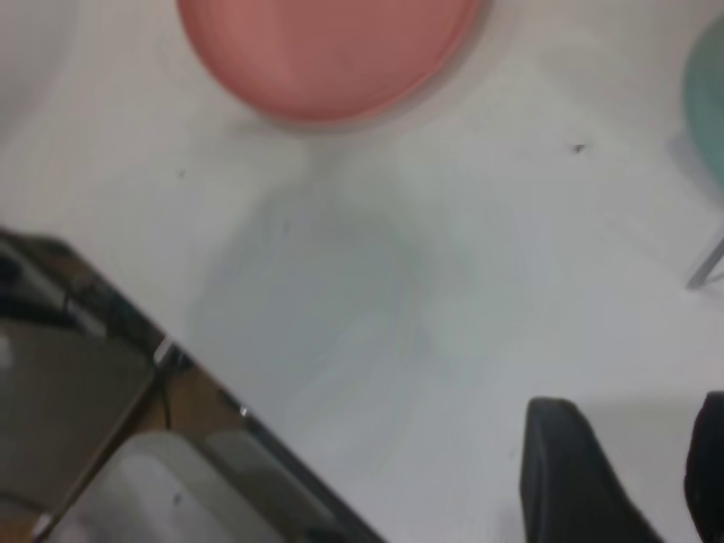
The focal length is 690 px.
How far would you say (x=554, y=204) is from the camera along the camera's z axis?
39.0 centimetres

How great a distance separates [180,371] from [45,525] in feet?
1.382

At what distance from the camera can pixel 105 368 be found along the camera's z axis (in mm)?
1261

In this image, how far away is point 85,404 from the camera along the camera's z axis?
1267mm

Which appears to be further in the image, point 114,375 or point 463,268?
point 114,375

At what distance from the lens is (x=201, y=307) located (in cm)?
43.9

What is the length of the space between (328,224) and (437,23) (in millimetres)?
141

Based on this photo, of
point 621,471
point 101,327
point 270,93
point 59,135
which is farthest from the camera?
point 101,327

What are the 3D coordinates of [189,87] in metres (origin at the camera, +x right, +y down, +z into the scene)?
(-0.115, -0.131, 0.477)

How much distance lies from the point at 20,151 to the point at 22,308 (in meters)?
0.874

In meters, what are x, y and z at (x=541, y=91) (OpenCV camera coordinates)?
(0.109, -0.110, 0.407)

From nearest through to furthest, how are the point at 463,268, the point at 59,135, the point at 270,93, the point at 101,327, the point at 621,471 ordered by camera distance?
the point at 621,471
the point at 463,268
the point at 270,93
the point at 59,135
the point at 101,327

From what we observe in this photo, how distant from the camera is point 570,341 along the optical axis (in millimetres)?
372

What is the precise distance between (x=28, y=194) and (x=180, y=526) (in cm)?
41.7

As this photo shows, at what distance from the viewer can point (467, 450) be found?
0.375 meters

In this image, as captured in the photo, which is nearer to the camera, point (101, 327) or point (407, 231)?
point (407, 231)

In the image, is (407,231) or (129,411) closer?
(407,231)

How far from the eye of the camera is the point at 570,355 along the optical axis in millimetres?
370

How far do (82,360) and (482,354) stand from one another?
0.985 meters

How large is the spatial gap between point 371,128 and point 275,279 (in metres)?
0.113

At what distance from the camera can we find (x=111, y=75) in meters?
0.498

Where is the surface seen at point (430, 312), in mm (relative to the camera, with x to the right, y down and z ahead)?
(43, 21, 397)

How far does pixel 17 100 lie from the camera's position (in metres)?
0.518
